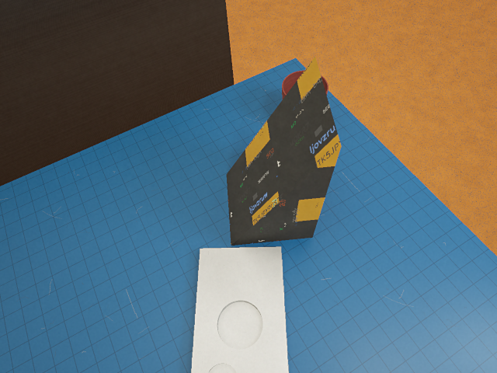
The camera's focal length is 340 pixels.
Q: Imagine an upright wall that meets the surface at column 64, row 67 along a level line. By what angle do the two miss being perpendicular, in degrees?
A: 90
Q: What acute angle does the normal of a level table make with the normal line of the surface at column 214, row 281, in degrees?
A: 0
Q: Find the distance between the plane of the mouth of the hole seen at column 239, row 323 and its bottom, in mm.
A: 7
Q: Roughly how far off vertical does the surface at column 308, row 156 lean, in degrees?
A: 29
